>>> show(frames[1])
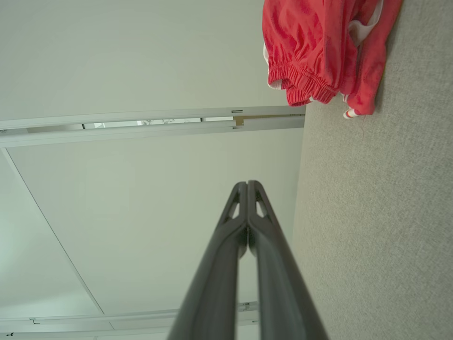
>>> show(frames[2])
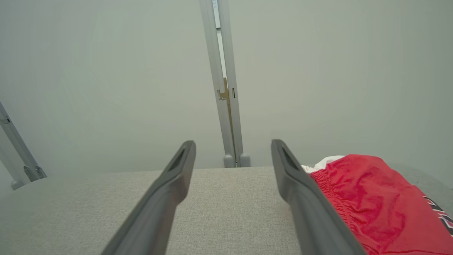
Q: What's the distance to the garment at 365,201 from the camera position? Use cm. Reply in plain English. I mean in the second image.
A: The image puts the garment at 365,201 at a depth of 23.0cm.
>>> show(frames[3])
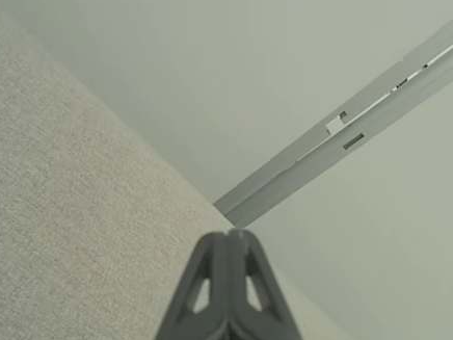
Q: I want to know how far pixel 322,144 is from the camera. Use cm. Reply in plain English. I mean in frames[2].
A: The range from the camera to pixel 322,144 is 68.8cm.
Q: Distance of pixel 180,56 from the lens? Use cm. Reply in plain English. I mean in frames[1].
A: The camera sees pixel 180,56 at a depth of 64.9cm.
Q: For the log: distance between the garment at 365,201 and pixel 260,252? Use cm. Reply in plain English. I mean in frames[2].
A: Measured in 3D, the distance from the garment at 365,201 to pixel 260,252 is 15.0cm.
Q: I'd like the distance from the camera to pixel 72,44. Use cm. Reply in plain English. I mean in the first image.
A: Pixel 72,44 has a depth from the camera of 63.2cm.
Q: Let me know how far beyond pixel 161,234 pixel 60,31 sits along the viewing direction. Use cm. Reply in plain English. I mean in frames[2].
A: How much farther pixel 60,31 is than pixel 161,234 from the camera: 57.7cm.
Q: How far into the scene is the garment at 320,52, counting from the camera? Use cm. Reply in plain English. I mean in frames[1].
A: Seen from the camera, the garment at 320,52 lies at a depth of 19.3cm.
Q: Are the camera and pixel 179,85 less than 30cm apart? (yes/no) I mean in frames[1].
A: no
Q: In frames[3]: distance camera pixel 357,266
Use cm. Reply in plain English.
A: The estimated depth of pixel 357,266 from the camera is 90.3cm.
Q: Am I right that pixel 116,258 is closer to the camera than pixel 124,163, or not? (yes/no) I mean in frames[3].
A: yes
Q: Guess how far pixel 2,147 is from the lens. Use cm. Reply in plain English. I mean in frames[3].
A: The distance from the camera to pixel 2,147 is 29.1cm.
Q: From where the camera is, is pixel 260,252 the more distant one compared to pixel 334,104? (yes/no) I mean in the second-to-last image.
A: no
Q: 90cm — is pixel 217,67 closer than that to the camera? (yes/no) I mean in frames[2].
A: yes
